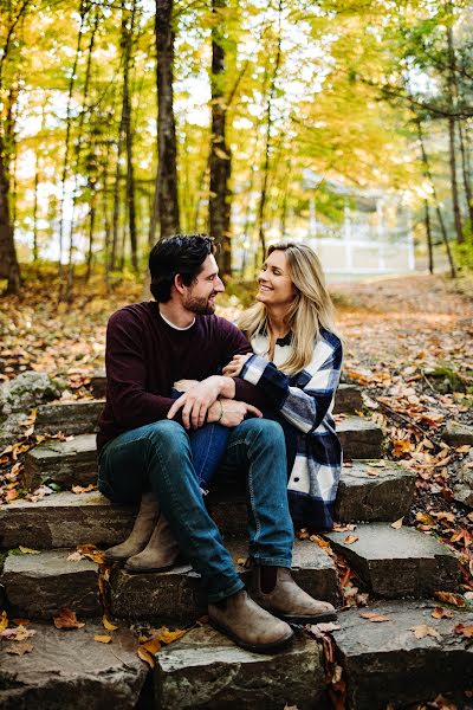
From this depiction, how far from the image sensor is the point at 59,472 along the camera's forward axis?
3537 millimetres

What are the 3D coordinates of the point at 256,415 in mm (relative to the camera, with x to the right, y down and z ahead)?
(101, 316, 3035)

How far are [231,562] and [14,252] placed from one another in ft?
29.0

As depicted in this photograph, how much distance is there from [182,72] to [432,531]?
296 inches

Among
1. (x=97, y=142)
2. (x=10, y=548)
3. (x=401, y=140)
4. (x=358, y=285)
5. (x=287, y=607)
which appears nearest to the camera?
(x=287, y=607)

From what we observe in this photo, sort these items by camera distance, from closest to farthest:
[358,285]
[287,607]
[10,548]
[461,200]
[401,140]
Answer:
[287,607], [10,548], [401,140], [358,285], [461,200]

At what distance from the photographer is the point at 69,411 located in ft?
13.4

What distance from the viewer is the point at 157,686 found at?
239cm

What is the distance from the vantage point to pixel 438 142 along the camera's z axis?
26594 mm

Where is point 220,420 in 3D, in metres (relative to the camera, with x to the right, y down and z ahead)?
(-0.08, 0.33, 2.92)

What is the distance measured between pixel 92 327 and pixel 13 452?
3615mm

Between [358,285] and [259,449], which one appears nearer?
[259,449]

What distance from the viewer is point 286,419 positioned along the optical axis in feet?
10.2

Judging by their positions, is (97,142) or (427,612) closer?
(427,612)

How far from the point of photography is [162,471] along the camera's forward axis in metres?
2.63

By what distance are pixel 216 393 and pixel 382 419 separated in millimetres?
1860

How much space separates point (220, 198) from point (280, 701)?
8263mm

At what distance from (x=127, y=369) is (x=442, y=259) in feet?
89.3

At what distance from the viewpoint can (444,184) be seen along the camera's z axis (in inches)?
880

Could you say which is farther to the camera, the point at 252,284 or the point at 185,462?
the point at 252,284

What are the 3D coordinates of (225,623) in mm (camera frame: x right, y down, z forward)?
(-48, 1155, 2523)

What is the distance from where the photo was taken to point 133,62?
26.4 ft

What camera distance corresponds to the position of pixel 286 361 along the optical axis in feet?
11.1
